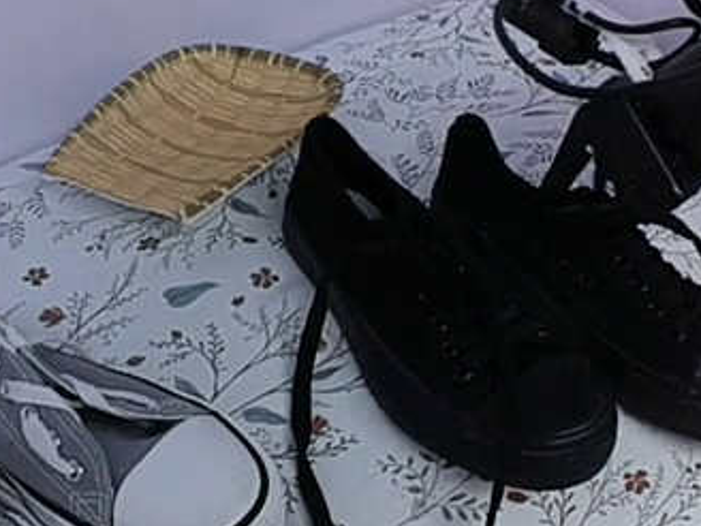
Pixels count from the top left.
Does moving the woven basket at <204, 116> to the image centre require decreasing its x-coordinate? no
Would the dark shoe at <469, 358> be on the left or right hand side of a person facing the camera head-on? left
